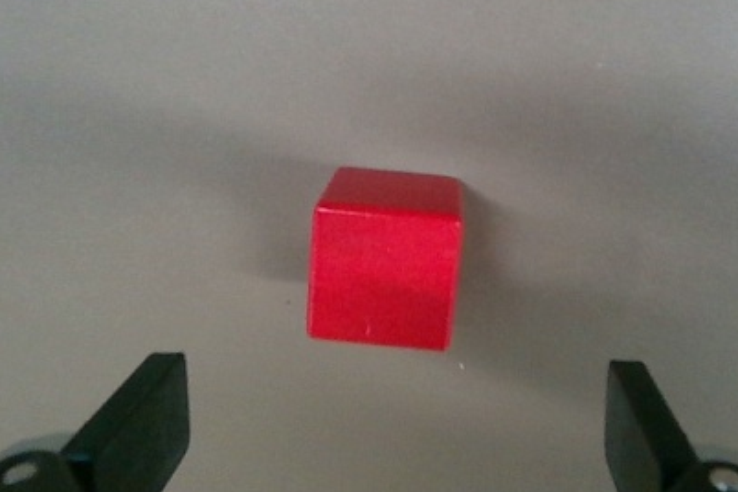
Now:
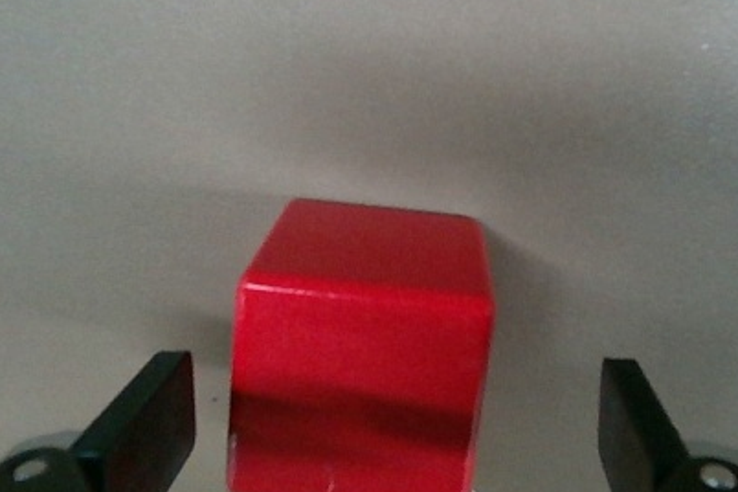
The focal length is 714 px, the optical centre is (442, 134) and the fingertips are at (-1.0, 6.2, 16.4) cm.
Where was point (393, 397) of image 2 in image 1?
[404, 275]
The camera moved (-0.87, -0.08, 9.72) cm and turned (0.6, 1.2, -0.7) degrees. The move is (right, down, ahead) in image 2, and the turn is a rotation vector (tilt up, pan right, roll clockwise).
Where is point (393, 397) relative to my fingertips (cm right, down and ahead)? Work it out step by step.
Match in image 1: (404, 275)
Lens distortion: small
With the camera's turn undone = (404, 275) rotated by (-0.6, -1.2, 0.7) degrees = (387, 282)
Shift in y = 282 - 397 = -115 px
Pixels from centre = 282 - 134 = 148 px
Depth = (focal length · move down - pixels from centre · move ahead) / shift = (714 · (-0.08) - 148 · 9.72) / (-115) = (-57.12 - 1438.56) / (-115) = -1495.68 / (-115) = 13.0 cm
Right of the camera = (x - centre x) · depth / focal length = (393 - 442) · 13.0 / 714 = -0.9 cm
Down from the camera = (y - centre y) · depth / focal length = (397 - 134) · 13.0 / 714 = 4.8 cm
Offset = (right, down, depth) - fingertips = (-0.9, 4.8, 13.0) - (-1.0, 6.2, 16.4) = (0.1, -1.4, -3.4) cm
Would closing now pinch that exact spot? maybe
